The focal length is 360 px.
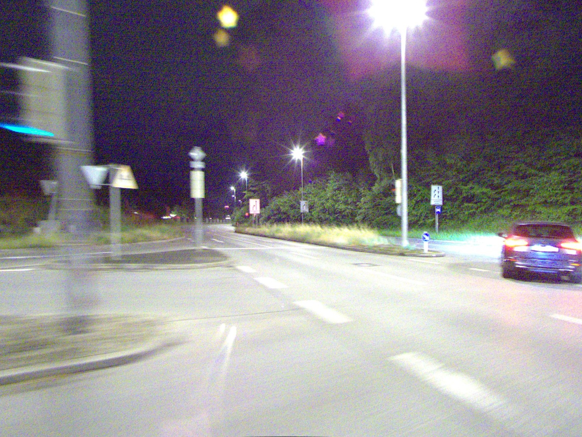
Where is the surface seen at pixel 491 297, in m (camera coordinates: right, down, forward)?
(4.01, 1.52, 7.20)

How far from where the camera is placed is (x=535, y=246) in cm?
892

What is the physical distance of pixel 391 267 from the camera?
1139 centimetres

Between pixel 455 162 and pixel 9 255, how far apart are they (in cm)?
2894

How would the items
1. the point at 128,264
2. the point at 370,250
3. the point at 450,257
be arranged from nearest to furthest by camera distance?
1. the point at 128,264
2. the point at 450,257
3. the point at 370,250

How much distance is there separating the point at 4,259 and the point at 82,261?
10541mm

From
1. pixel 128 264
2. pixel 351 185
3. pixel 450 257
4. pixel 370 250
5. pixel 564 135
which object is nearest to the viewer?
pixel 128 264

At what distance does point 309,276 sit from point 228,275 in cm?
212

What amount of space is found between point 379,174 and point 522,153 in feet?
48.5

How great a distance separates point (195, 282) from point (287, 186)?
61.6 metres

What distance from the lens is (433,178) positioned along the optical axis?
32.1 metres

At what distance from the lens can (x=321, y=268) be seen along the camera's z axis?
36.2ft

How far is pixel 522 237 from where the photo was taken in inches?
361

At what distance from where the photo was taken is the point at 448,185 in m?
31.9

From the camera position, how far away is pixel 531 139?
27769mm

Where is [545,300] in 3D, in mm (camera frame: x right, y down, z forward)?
(4935, 1525, 6968)

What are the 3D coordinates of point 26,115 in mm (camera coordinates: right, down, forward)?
(-2988, -1111, 4026)

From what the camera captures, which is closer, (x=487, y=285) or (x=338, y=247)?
(x=487, y=285)

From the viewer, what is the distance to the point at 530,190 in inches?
998

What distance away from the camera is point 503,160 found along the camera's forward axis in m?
28.1

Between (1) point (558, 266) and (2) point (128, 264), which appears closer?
(1) point (558, 266)

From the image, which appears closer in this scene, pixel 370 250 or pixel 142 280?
pixel 142 280

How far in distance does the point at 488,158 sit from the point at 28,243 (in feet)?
104
